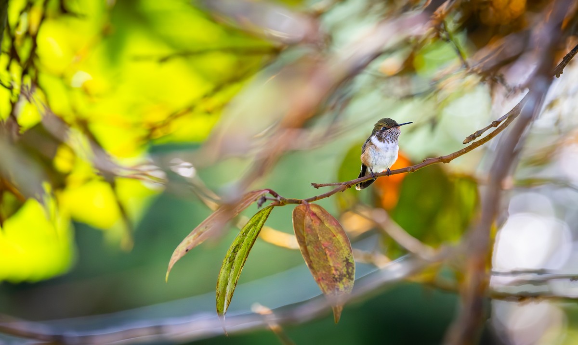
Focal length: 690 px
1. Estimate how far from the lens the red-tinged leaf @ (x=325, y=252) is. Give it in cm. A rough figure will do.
It's about 47 cm away.
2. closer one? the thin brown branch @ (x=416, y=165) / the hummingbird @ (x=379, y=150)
Looks like the thin brown branch.
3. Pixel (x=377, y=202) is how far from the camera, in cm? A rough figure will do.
79 cm, roughly.
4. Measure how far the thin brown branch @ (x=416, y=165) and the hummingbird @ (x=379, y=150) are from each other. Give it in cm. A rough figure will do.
About 17 cm apart.
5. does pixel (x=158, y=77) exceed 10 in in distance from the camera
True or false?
true
